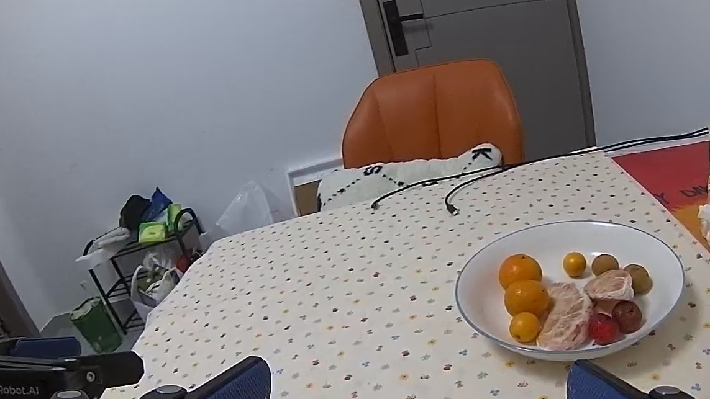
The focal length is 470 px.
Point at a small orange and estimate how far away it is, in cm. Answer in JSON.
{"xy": [518, 267], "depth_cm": 42.8}
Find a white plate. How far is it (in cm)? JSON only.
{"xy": [546, 242], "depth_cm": 47.8}
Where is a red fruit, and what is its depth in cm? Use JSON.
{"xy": [605, 332], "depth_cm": 34.3}
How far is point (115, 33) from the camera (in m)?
1.637
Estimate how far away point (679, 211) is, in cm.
52.4
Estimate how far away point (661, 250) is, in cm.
39.5
